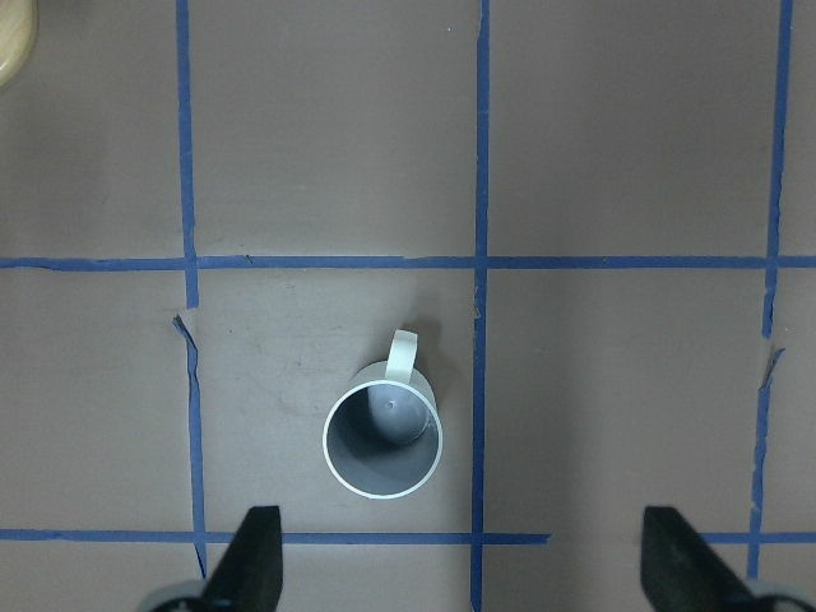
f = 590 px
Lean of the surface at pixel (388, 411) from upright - 89°
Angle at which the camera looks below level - 85°
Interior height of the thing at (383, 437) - 4 inches
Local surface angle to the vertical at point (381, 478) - 4°
